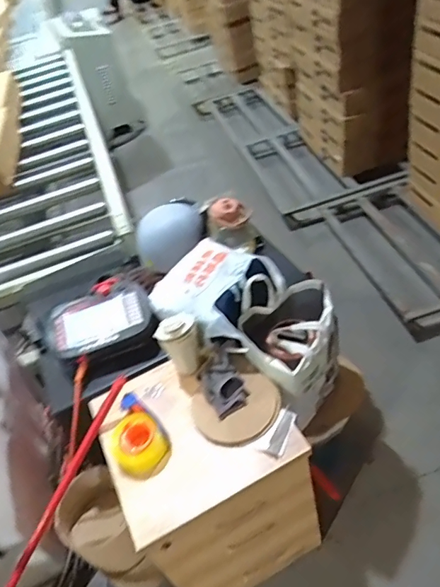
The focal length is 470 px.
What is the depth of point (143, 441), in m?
1.009
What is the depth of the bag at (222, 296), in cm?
122.9
